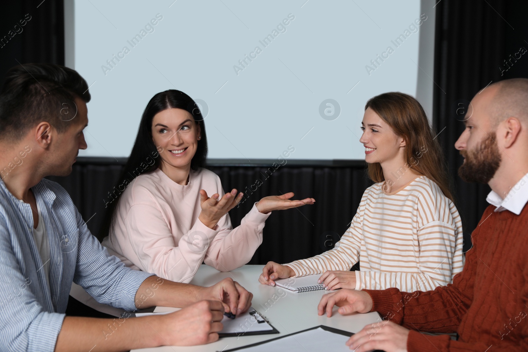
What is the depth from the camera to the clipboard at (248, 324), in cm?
114.0
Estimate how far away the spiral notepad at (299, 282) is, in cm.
152.8
